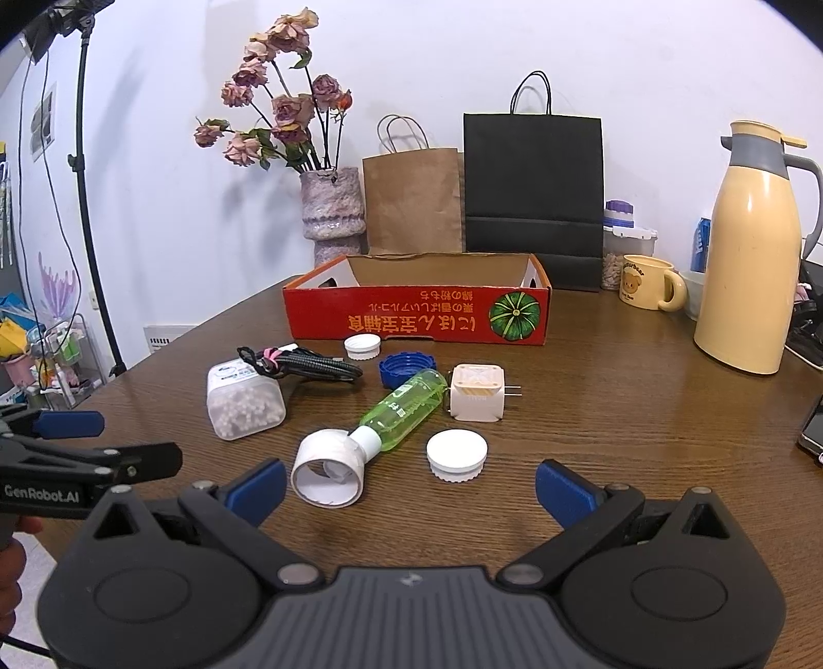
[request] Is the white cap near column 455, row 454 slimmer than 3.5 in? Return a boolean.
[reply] true
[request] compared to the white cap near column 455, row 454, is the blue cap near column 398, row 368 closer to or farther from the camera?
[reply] farther
